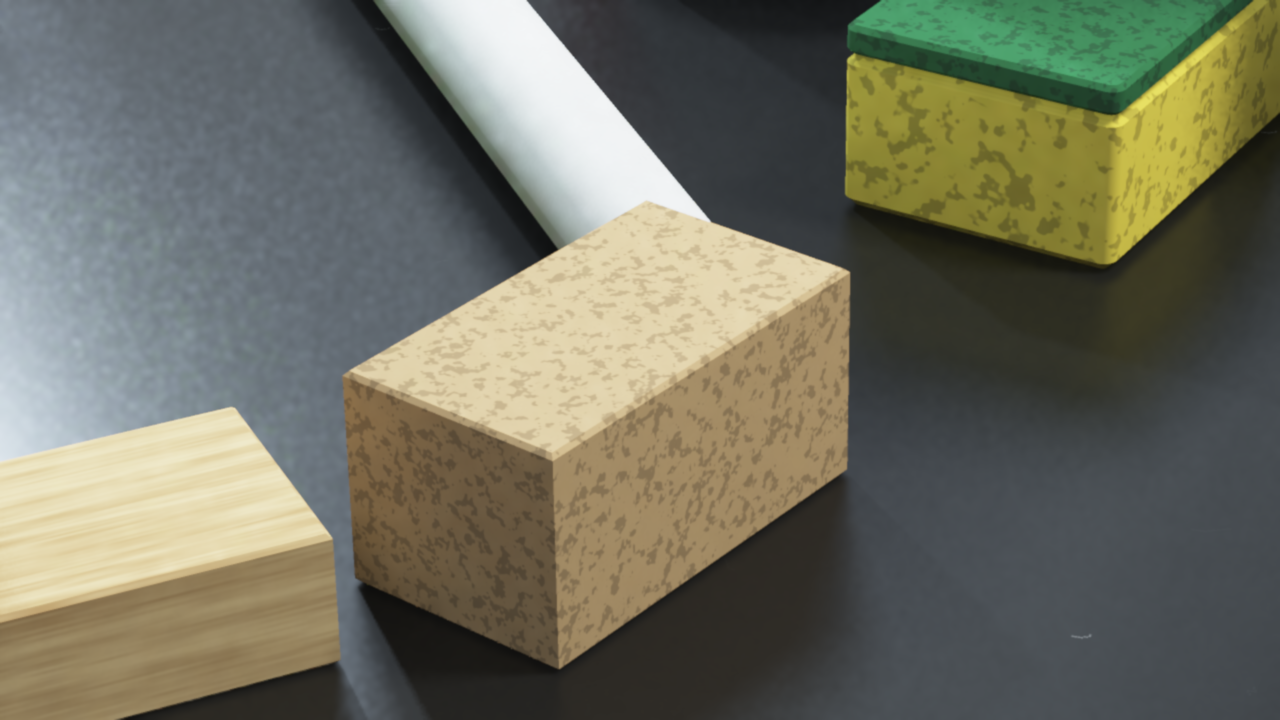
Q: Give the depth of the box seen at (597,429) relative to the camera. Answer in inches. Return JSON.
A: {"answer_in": 22.1}
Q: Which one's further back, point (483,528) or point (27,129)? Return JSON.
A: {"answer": "point (27,129)"}
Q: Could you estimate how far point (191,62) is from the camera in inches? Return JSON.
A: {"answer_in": 30.4}
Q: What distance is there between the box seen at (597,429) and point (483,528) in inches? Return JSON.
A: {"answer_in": 1.0}
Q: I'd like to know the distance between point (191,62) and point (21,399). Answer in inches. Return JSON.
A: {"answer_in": 5.6}
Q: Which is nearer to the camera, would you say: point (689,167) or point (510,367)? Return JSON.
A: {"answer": "point (510,367)"}
